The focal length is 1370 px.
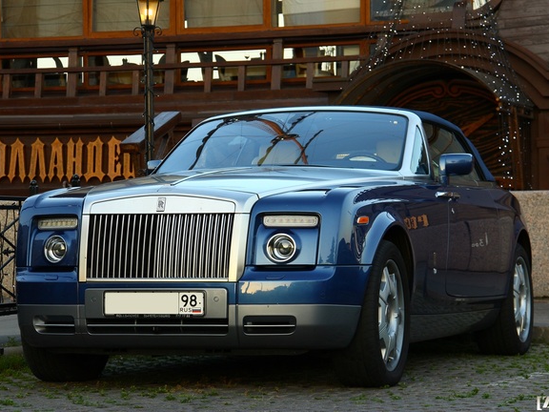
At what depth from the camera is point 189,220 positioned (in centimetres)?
721

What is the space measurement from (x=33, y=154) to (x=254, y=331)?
1392 centimetres

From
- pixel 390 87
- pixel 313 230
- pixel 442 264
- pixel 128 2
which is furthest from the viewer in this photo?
pixel 128 2

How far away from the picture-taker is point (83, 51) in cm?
2227

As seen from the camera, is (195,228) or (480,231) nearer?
(195,228)

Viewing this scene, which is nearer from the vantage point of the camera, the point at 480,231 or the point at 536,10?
the point at 480,231

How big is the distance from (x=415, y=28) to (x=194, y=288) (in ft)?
40.9

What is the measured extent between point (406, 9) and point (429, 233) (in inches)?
483

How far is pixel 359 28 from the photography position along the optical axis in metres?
20.4

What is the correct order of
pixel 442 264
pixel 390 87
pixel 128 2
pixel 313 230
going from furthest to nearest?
1. pixel 128 2
2. pixel 390 87
3. pixel 442 264
4. pixel 313 230

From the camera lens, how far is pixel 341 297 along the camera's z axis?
6.97 metres

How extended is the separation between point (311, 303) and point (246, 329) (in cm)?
36

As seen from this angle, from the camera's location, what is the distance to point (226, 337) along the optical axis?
276 inches

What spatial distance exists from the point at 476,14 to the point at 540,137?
88.6 inches

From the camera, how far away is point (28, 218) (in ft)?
25.1

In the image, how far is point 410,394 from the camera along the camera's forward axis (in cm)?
722

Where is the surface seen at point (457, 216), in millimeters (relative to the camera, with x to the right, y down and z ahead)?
(1163, 64, 8745)

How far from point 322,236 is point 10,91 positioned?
50.7ft

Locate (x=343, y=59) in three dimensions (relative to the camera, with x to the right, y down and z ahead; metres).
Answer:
(0.99, -2.09, 19.61)

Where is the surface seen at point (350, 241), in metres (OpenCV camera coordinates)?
(0.39, 0.18, 7.02)

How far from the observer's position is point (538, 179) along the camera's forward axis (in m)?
17.7

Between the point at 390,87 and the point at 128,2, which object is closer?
the point at 390,87

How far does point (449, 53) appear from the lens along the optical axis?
17522 mm
